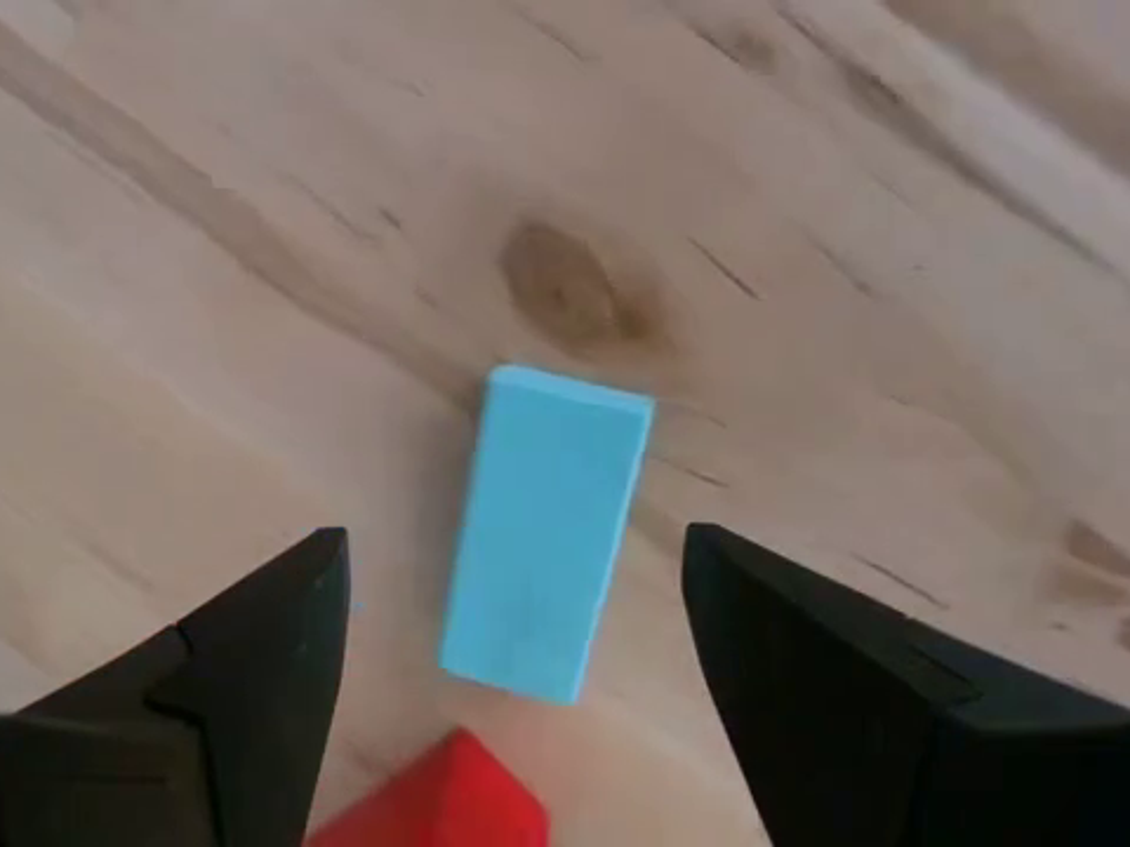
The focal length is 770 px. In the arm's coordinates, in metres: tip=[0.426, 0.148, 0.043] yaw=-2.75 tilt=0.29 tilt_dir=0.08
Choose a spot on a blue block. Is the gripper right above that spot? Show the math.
Blue block: at (561, 448)
Going straight down, the gripper lands at: (560, 481)
Gap right in the picture ≈ 0.000 m
Gap up in the picture ≈ 0.006 m
Picture right, in the arm's axes = (cos(yaw), sin(yaw)) = (cos(-2.75), sin(-2.75)) = (-0.924, -0.382)
Picture up, in the arm's axes = (-sin(yaw), cos(yaw)) = (0.382, -0.924)
Move = gap right · picture right + gap up · picture up = 0.000 · (-0.924, -0.382) + 0.006 · (0.382, -0.924) = (0.002, -0.006) m
Target = tip + move = (0.426, 0.148) + (0.002, -0.006) = (0.428, 0.142) m
Length of the move = √(0.002² + (-0.006)²) = 0.006 m
Lined up (within 0.02 m)? 0.006 < 0.02, so yes
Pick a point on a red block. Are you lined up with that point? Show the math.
Red block: at (450, 803)
Going straight down, the gripper lands at: (560, 481)
Gap right in the picture ≈ -0.017 m
Gap up in the picture ≈ -0.065 m
Picture right, in the arm's axes = (cos(yaw), sin(yaw)) = (cos(-2.75), sin(-2.75)) = (-0.924, -0.382)
Picture up, in the arm's axes = (-sin(yaw), cos(yaw)) = (0.382, -0.924)
Move = gap right · picture right + gap up · picture up = -0.017 · (-0.924, -0.382) + (-0.065) · (0.382, -0.924) = (-0.009, 0.067) m
Target = tip + move = (0.426, 0.148) + (-0.009, 0.067) = (0.417, 0.215) m
Length of the move = √((-0.009)² + 0.067²) = 0.068 m
Lined up (within 0.02 m)? 0.068 ≥ 0.02, so no
